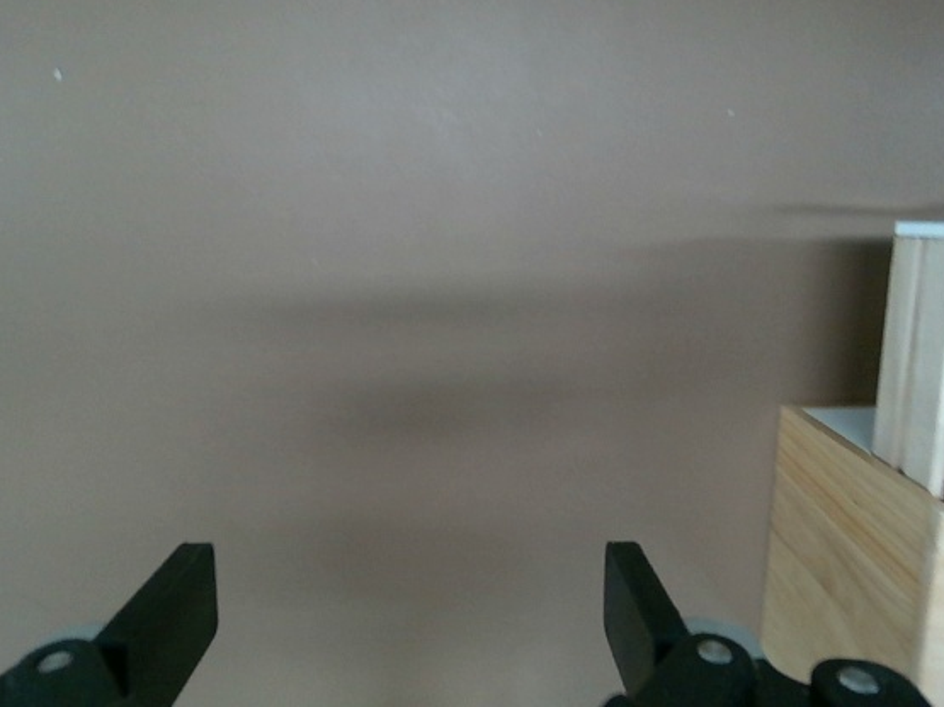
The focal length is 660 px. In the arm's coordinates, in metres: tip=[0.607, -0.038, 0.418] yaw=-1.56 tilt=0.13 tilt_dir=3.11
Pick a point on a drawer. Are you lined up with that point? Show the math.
Drawer: at (936, 359)
Spot straight below the gripper: (445, 274)
Error right in the picture: about 0.341 m
Error up in the picture: about -0.040 m
Picture right, in the arm's axes = (cos(yaw), sin(yaw)) = (cos(-1.56), sin(-1.56)) = (0.011, -1.000)
Picture up, in the arm's axes = (-sin(yaw), cos(yaw)) = (1.000, 0.011)
Move = error right * picture right + error up * picture up = 0.341 * (0.011, -1.000) + (-0.040) * (1.000, 0.011) = (-0.036, -0.341) m
New position = tip + move = (0.607, -0.038) + (-0.036, -0.341) = (0.571, -0.379) m
Distance to move = sqrt((-0.036)^2 + (-0.341)^2) = 0.343 m
Lined up (within 0.02 m)? 0.343 >= 0.02, so no
